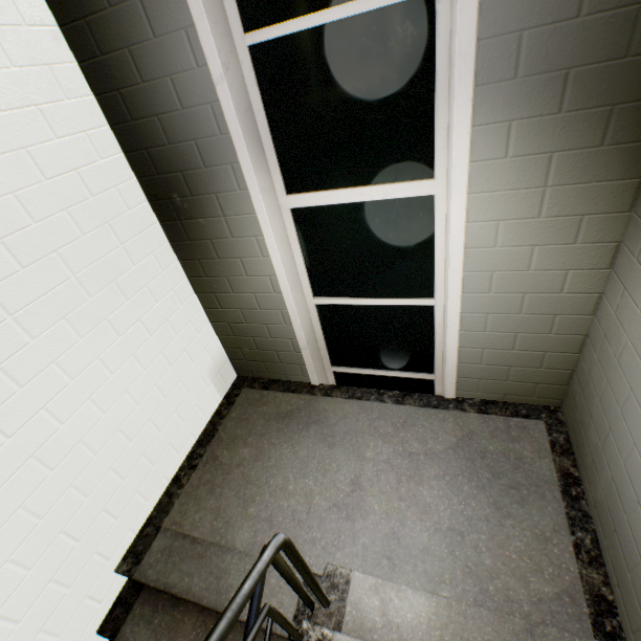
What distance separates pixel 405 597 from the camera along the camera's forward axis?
177 cm

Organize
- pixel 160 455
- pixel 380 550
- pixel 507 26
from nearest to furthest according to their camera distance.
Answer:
pixel 507 26 → pixel 380 550 → pixel 160 455

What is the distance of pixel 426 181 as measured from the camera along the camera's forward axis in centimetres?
203

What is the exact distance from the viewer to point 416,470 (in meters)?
2.46

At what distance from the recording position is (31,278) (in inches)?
73.1

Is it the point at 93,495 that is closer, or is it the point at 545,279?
the point at 545,279

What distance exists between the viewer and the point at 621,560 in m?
1.67

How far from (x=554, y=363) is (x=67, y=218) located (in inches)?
131

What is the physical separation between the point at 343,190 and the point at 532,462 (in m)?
2.30

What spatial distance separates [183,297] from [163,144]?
1198 mm

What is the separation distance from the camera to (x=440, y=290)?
8.09ft

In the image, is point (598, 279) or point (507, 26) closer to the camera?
point (507, 26)

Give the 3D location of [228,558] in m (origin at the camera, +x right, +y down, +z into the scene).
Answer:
(-0.61, 1.60, 2.26)

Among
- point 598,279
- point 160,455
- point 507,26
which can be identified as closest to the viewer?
point 507,26

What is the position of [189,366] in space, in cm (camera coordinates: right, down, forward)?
(-116, 41, 299)

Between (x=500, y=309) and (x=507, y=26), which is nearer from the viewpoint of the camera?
(x=507, y=26)

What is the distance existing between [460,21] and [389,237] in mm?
1162

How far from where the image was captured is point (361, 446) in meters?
2.70

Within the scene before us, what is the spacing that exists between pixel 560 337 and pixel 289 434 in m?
2.20

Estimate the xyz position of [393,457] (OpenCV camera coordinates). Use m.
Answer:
(0.57, 1.06, 2.58)

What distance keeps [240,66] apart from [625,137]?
2.00 m

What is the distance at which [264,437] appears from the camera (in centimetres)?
297

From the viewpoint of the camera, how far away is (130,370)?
96.1 inches
